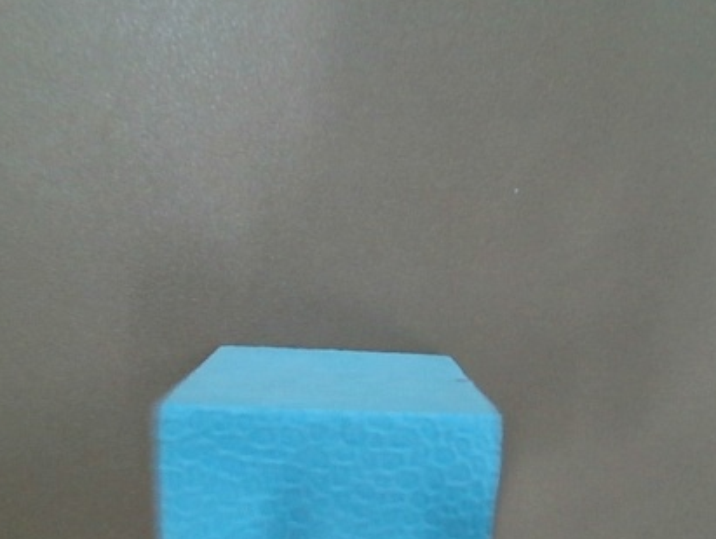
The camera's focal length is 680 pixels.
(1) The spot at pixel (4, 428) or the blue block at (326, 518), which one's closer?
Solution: the blue block at (326, 518)
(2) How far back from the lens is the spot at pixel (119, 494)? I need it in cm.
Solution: about 17.1 cm
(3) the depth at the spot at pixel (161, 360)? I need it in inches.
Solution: about 6.8 in
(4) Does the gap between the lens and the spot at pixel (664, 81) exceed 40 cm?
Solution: nope
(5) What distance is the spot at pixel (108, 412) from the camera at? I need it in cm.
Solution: about 17.1 cm
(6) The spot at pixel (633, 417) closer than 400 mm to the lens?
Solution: yep
